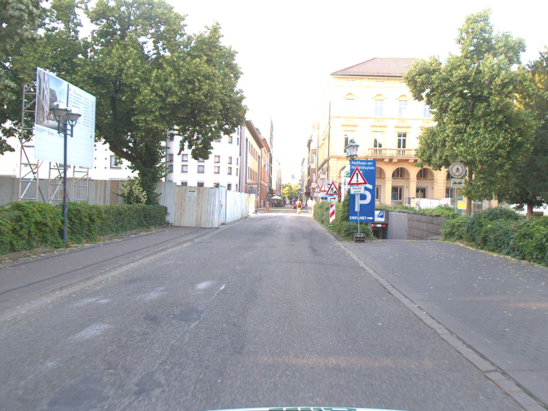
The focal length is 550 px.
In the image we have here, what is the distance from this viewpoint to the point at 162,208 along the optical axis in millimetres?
26776

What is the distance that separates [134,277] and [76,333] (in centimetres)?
510

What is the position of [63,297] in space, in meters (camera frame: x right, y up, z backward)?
(-3.37, -1.40, -8.94)

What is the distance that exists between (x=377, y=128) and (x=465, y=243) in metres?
54.2

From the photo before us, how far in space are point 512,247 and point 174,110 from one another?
50.2 ft

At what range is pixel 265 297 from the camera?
9.06 metres

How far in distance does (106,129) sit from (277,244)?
10.5 meters

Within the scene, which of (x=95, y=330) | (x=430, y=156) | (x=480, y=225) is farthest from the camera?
(x=430, y=156)

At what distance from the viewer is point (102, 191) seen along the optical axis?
28557 mm

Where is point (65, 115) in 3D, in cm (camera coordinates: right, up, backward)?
(-564, 231, -1502)

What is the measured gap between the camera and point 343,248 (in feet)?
64.0

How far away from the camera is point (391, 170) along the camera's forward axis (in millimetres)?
73102

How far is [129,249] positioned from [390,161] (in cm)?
6083

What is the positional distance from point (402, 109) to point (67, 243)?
63.7 metres

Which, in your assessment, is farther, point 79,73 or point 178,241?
point 79,73

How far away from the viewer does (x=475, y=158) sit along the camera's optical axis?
108 feet

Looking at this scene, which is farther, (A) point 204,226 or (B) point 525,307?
(A) point 204,226

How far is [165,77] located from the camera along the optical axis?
2326 cm

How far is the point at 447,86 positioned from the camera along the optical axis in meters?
34.8

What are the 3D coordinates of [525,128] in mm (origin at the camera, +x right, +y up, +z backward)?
(15807, 4602, -34406)

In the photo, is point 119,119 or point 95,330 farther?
point 119,119

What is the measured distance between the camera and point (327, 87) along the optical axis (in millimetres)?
79498

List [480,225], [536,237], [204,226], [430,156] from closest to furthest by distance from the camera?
[536,237], [480,225], [204,226], [430,156]
